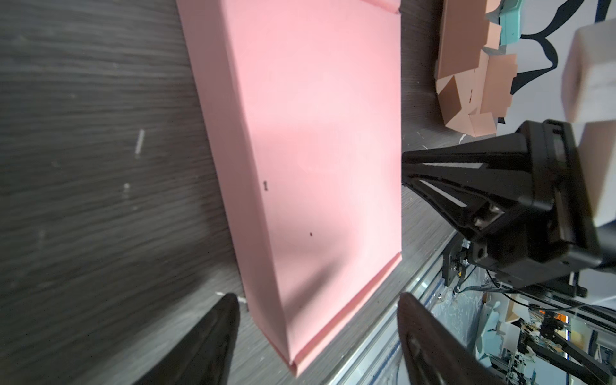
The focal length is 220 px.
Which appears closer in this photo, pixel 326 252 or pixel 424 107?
pixel 326 252

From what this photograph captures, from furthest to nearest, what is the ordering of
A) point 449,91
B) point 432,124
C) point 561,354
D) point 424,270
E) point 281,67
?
1. point 561,354
2. point 424,270
3. point 432,124
4. point 449,91
5. point 281,67

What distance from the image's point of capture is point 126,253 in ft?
0.279

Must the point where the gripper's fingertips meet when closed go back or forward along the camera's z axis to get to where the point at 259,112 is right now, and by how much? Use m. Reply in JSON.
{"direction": "back", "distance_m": 0.022}

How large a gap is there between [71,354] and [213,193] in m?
0.072

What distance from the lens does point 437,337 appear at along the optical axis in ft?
0.218

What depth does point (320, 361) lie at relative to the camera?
18.0 centimetres

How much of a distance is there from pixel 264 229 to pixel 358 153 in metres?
0.059

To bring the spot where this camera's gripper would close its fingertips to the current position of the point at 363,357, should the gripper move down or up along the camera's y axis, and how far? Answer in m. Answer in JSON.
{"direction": "down", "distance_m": 0.120}

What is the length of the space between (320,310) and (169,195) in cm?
8.6

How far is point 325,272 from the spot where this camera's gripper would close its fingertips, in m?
0.016

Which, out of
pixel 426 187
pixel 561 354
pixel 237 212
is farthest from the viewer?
pixel 561 354

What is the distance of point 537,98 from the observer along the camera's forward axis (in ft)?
1.707

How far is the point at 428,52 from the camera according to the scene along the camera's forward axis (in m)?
0.236

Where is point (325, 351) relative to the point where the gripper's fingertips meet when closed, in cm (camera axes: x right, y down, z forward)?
(0.9, 8.2, 8.9)

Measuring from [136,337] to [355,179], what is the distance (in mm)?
117

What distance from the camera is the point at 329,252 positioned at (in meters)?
0.105

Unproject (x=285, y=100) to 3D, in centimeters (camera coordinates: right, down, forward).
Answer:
(-1.1, -2.8, 7.8)

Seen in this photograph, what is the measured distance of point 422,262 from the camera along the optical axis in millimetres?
309

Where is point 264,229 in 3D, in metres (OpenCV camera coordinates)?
(-0.020, 0.016, 0.083)

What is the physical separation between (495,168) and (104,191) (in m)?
0.224

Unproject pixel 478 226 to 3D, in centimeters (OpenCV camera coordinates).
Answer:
(12.4, 3.1, 16.5)

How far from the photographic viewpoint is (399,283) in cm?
26.5

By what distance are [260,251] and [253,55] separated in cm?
6.9

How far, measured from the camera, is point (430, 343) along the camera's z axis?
0.221 ft

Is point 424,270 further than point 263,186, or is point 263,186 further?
point 424,270
